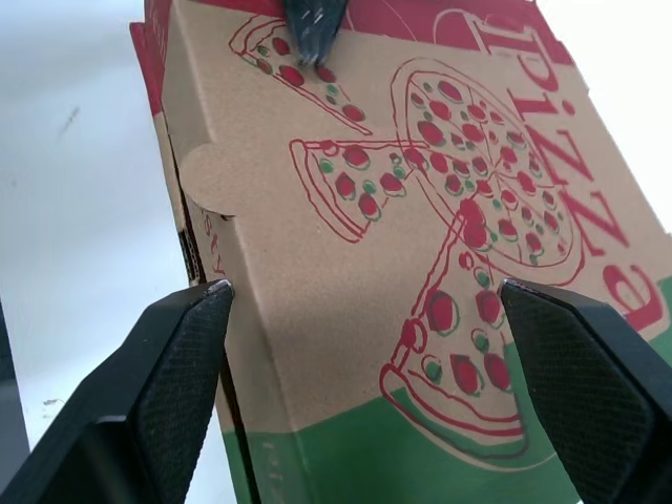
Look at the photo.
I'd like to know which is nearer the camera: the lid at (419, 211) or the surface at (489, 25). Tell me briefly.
That's the lid at (419, 211).
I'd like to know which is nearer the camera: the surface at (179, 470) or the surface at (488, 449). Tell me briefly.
That's the surface at (179, 470).
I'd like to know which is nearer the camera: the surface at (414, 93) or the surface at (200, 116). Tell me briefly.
That's the surface at (200, 116).
